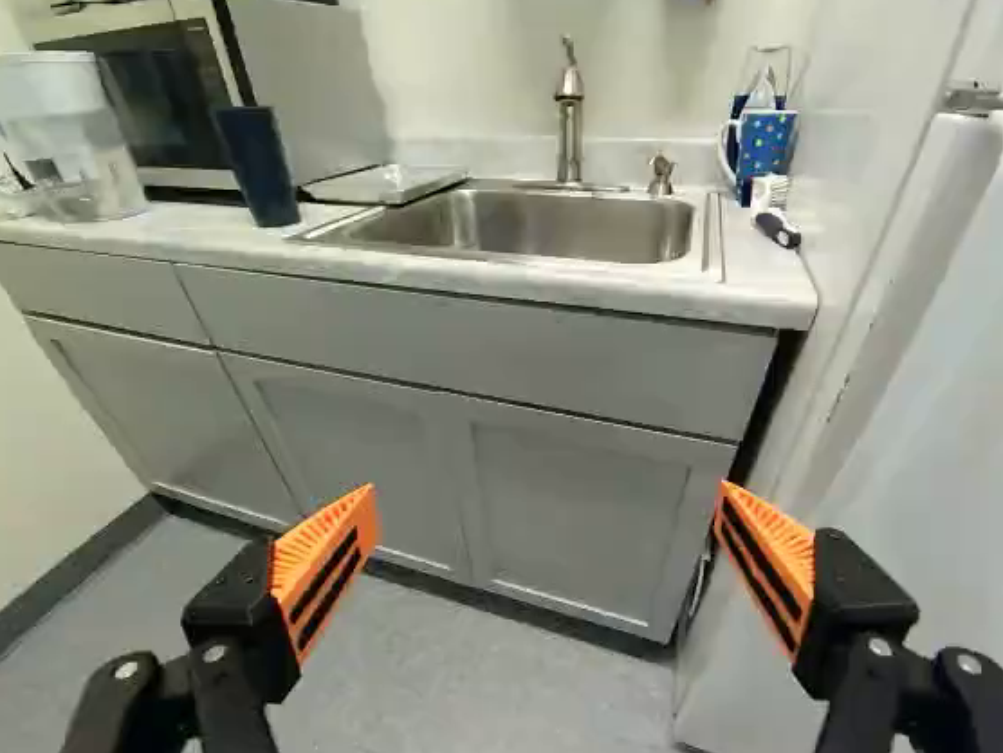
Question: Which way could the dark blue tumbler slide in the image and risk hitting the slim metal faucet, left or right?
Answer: Right

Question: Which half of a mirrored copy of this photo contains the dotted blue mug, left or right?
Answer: Left

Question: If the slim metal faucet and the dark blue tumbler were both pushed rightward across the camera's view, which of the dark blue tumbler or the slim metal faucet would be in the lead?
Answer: The slim metal faucet

